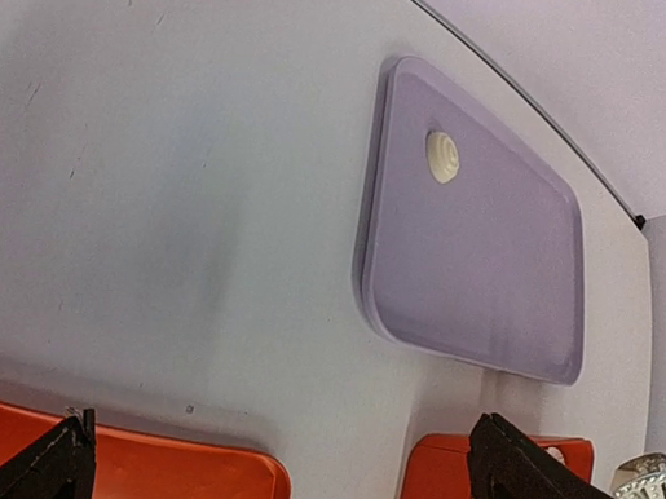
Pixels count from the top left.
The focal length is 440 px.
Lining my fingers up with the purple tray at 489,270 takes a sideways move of one hundred sixty-five millimetres right.
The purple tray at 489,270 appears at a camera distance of three hundred twenty-six millimetres.
